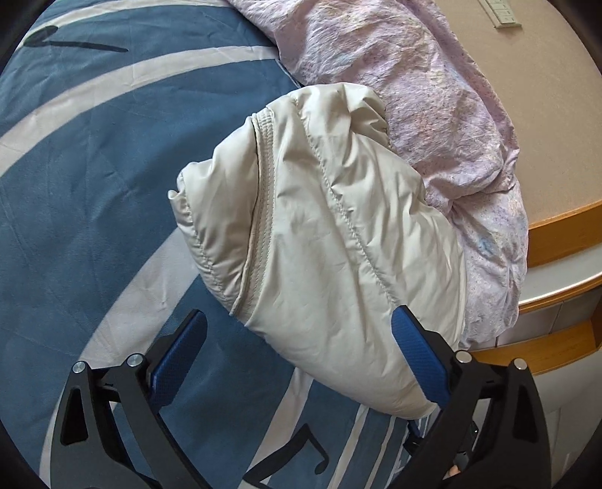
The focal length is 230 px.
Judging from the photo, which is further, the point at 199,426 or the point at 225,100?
the point at 225,100

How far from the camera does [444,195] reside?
345 mm

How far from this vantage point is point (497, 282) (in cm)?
41.4

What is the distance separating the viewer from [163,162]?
118mm

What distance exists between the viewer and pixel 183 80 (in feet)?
0.443

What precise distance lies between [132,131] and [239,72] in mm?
148

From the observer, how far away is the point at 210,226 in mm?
103

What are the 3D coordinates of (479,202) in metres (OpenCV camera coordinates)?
(0.381, -0.088, 0.377)

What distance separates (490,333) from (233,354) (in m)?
0.768

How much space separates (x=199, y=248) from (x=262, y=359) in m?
0.088

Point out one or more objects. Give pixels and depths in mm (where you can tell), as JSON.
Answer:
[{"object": "blue sheet", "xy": [94, 180]}, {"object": "jacket", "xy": [320, 240]}, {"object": "beige wall", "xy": [545, 131]}, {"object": "crumpled lilac duvet", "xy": [414, 94], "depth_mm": 249}, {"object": "wooden ledge", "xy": [564, 229]}, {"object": "switch plate", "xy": [502, 13]}]

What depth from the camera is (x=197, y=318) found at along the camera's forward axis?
0.097m

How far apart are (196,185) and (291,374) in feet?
0.482

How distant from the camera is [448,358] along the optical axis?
65 mm

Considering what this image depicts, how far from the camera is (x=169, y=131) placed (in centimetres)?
12.3

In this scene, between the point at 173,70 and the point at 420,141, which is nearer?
the point at 173,70

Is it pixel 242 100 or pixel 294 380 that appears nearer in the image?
pixel 294 380

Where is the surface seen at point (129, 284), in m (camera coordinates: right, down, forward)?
(-0.085, 0.020, 0.091)
